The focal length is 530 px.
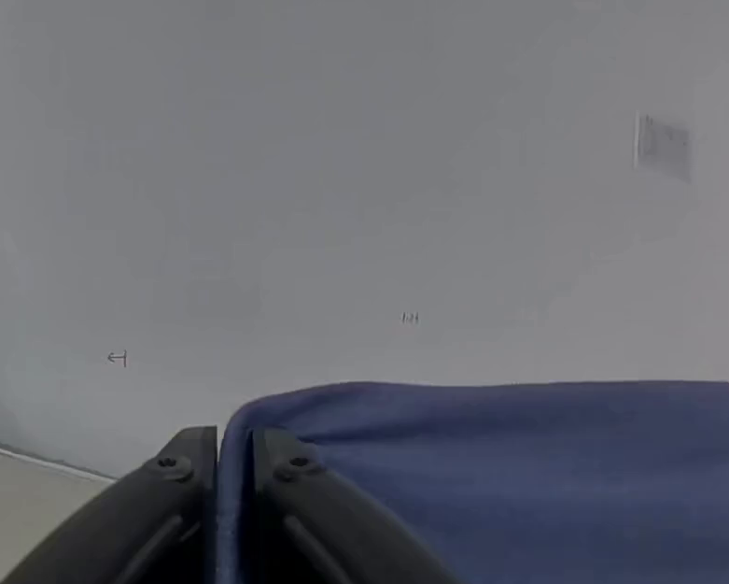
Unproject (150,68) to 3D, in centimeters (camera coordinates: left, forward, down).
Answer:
(48.5, 107.5, -51.6)

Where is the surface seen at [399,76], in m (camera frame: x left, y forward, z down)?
(-0.095, 1.166, -0.493)

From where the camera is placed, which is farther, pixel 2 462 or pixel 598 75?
pixel 598 75

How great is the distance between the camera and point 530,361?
4.320 feet

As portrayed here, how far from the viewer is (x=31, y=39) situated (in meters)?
1.014

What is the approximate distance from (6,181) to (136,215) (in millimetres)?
362

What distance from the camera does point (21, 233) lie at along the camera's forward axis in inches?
42.70

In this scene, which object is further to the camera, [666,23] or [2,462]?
[666,23]

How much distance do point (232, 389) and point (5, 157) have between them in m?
0.805

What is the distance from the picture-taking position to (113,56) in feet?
3.464

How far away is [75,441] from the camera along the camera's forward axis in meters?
1.182

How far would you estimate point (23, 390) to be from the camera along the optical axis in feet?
3.753

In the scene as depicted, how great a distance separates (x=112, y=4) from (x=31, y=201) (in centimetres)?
53.3

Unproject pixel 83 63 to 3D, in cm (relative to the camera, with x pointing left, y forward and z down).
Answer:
(65.7, 104.6, -54.0)

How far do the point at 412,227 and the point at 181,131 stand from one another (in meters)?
0.576

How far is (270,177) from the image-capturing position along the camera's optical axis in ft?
3.789

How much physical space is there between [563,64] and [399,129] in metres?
0.476

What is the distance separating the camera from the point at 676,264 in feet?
4.430

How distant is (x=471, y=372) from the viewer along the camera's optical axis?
1297 mm

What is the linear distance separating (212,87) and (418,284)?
661mm
